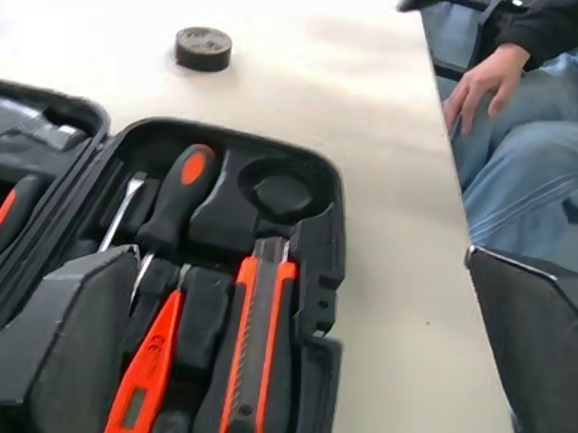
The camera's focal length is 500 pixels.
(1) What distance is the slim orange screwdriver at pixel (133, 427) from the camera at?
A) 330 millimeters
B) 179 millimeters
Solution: B) 179 millimeters
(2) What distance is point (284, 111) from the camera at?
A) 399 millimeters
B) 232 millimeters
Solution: A) 399 millimeters
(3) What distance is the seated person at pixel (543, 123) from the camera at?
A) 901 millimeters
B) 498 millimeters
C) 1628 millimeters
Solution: A) 901 millimeters
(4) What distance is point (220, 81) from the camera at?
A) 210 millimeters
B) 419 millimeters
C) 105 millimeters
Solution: B) 419 millimeters
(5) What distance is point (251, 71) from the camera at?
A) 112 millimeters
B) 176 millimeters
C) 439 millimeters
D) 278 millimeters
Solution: C) 439 millimeters
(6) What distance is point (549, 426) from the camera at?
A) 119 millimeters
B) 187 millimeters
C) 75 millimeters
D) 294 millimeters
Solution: C) 75 millimeters
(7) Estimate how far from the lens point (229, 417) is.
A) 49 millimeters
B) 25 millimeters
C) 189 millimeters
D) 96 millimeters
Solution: C) 189 millimeters
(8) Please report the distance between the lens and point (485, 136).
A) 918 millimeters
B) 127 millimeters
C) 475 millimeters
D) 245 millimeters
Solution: A) 918 millimeters
